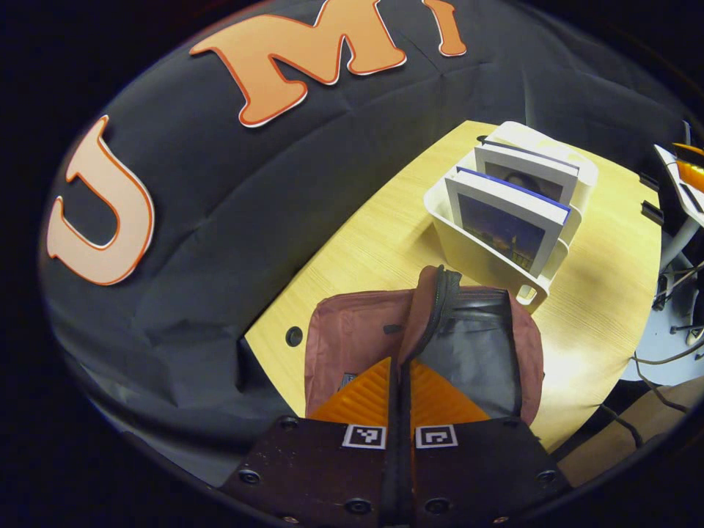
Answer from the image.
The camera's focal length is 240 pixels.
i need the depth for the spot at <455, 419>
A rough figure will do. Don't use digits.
seven centimetres
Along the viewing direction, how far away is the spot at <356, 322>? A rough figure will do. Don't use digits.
thirty-eight centimetres
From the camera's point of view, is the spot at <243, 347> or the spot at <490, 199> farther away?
the spot at <243, 347>
